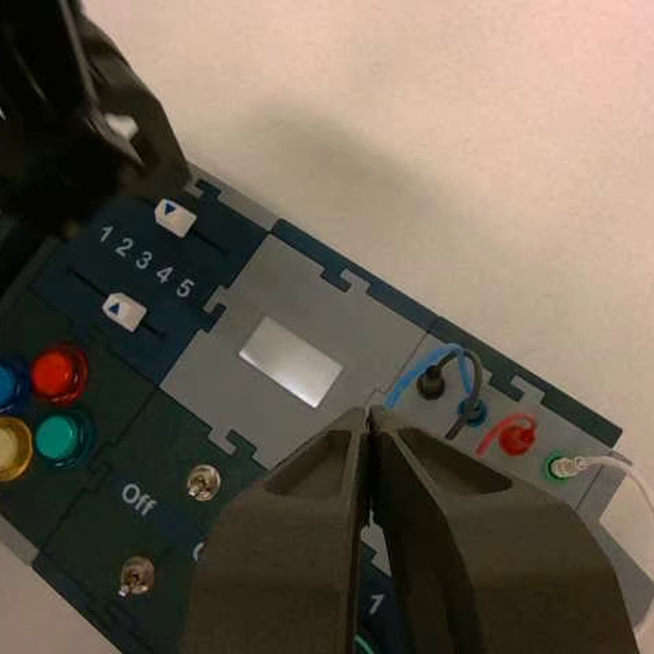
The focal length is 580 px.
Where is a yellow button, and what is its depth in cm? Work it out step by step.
Position in the image: (4, 450)
Endpoints: (3, 417), (3, 480)
Size in the image = 480 - 417 = 63 px
True size: about 3.2 cm
Depth = focal length * true size / size in the image = 580 * 3.2 / 63 = 29.5 cm
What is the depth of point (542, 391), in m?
0.269
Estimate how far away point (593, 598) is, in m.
0.070
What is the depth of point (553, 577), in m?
0.070
